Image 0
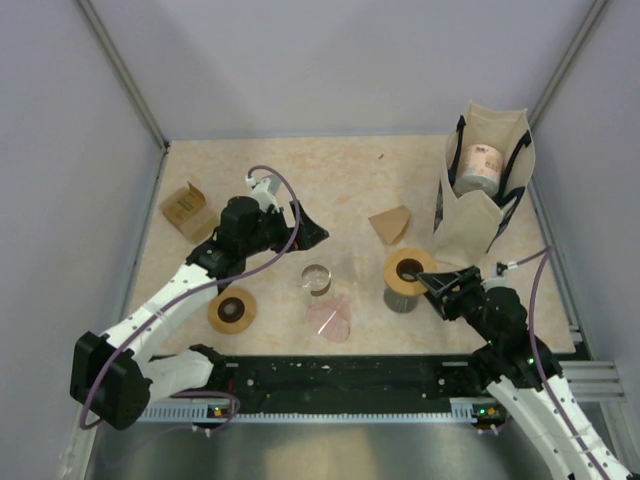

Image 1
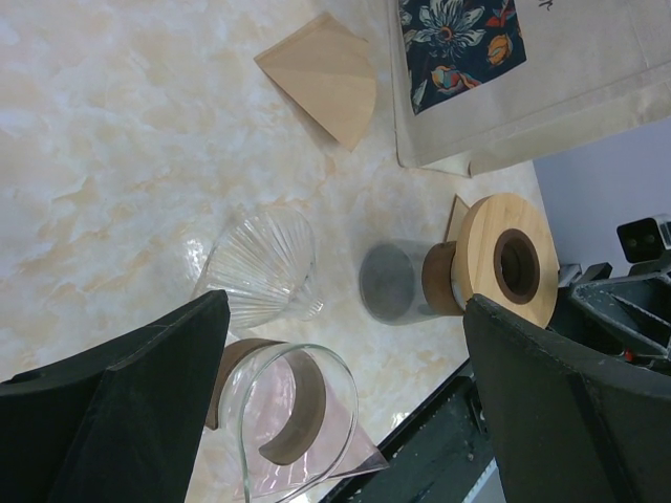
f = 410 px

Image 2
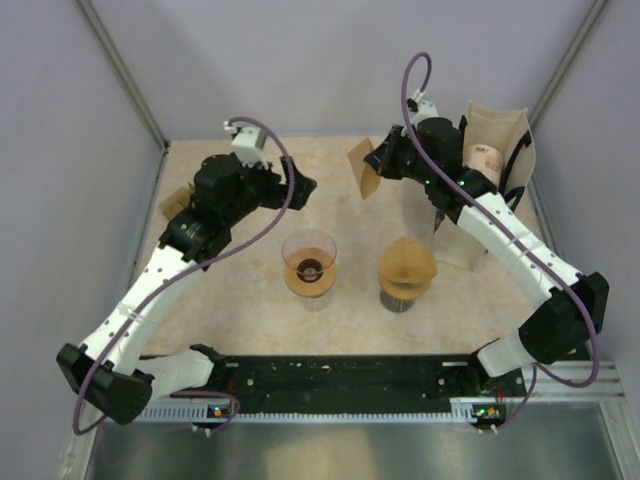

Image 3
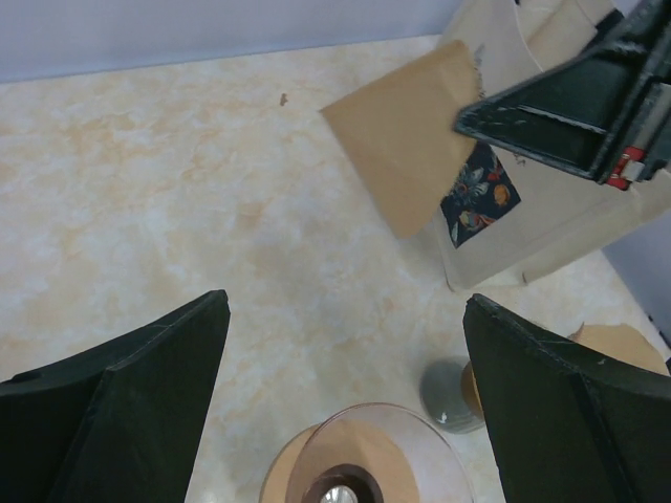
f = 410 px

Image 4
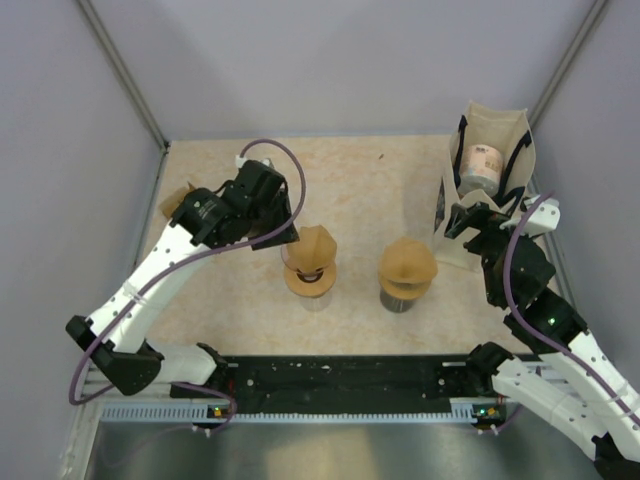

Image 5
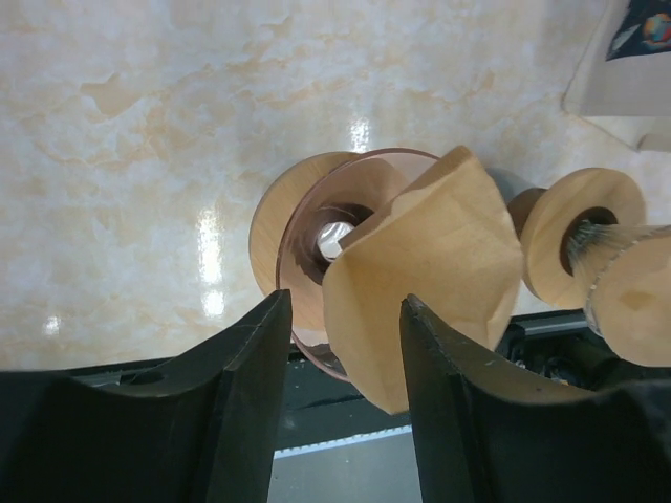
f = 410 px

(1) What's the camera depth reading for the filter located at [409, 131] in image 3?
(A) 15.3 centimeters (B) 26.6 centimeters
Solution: B
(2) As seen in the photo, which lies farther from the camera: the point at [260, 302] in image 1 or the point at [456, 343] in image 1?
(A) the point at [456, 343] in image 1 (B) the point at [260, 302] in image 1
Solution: A
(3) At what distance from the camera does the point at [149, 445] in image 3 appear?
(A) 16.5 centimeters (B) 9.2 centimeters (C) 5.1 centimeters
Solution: B
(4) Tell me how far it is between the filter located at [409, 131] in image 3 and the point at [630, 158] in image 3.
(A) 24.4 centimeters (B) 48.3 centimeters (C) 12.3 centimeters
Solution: C
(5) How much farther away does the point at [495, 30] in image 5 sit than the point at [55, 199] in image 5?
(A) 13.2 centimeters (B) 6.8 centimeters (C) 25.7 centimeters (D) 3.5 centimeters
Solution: B
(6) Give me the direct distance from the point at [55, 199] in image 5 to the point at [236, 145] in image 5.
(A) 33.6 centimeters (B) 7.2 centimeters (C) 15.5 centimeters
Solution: C
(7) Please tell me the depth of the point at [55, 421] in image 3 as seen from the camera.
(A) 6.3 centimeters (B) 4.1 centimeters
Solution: A
